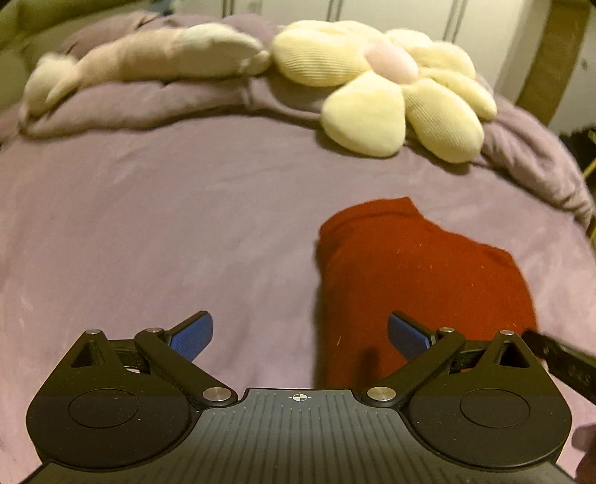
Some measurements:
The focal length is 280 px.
Q: Estimate the camera's range to the spot at pixel (414, 111). Tell me briefly.
A: Looks like 18.6 inches.
Q: Say whether the plush @ (148, 60) sits closer to the lens than the garment @ (421, 271) does. (Y/N)
A: N
Q: Who's farther from the camera here, the spot at pixel (305, 101) or the spot at pixel (140, 434)? Tell me briefly.
A: The spot at pixel (305, 101) is further.
Q: How far is the spot at pixel (393, 45) from me, looking through this camera? Tell me briefly.
A: The camera is 21.0 inches from the spot at pixel (393, 45).
Q: Using depth, how far is the garment @ (421, 271) from the spot at pixel (140, 434)? Tell me briefly.
A: It's about 8.4 inches.
Q: Can you tell me whether the spot at pixel (250, 19) or the spot at pixel (468, 313) is closer to the camera? Tell me briefly.
A: Closer: the spot at pixel (468, 313)
